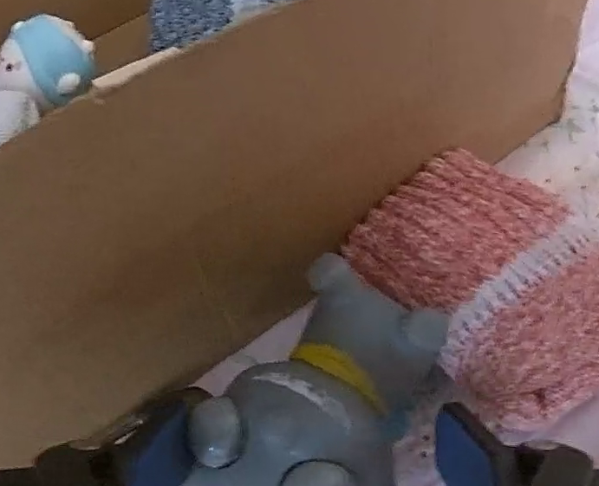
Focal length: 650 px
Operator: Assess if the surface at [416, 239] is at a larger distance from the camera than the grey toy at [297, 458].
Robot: yes
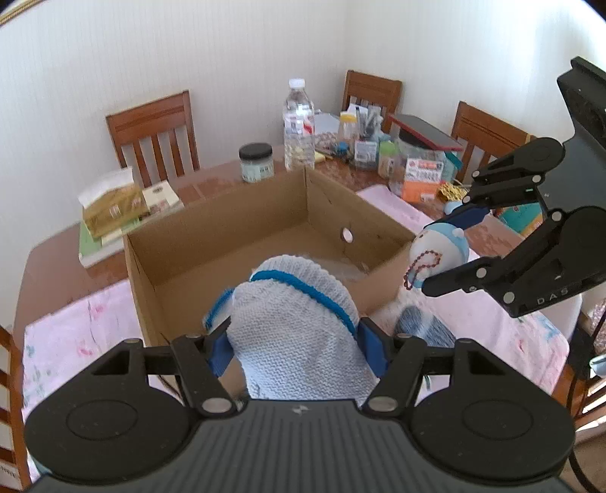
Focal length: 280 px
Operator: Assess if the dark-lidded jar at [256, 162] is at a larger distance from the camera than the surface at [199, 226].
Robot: yes
